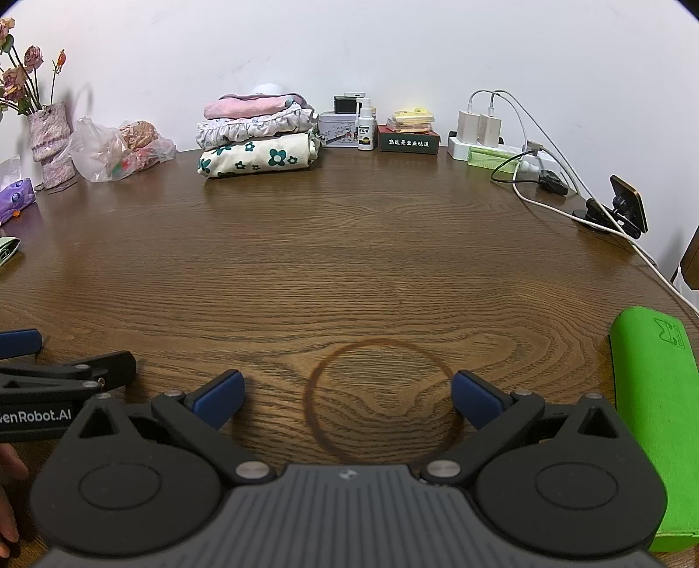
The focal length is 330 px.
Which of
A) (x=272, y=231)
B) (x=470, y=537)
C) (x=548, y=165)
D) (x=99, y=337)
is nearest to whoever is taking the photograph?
(x=470, y=537)

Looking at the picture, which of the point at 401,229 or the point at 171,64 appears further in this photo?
the point at 171,64

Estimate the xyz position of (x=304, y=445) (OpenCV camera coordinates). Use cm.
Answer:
(-2.0, 6.4, 13.1)

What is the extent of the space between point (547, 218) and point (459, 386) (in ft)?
0.997

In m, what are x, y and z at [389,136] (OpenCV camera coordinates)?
(0.065, -0.274, 0.509)

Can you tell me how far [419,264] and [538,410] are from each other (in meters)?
0.180

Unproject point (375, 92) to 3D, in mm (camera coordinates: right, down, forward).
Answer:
(49, -399, 546)

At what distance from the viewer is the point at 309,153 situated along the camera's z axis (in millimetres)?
406

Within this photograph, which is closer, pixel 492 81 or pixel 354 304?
pixel 354 304

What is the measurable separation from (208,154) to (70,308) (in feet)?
0.963

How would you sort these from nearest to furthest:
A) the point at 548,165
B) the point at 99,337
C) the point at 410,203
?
the point at 99,337
the point at 410,203
the point at 548,165

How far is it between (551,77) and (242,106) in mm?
600

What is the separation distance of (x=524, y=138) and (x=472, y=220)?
0.427 m

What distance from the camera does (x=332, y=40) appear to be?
1.585ft

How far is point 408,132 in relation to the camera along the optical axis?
52.3 cm

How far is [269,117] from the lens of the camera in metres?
0.375

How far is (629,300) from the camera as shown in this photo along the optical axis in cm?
21.0

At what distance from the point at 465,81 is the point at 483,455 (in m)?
0.670

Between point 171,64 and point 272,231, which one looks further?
point 171,64

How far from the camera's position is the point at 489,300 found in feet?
0.683

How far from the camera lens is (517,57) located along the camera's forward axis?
0.452 metres

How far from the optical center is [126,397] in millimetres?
135

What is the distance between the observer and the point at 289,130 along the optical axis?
1.300 feet
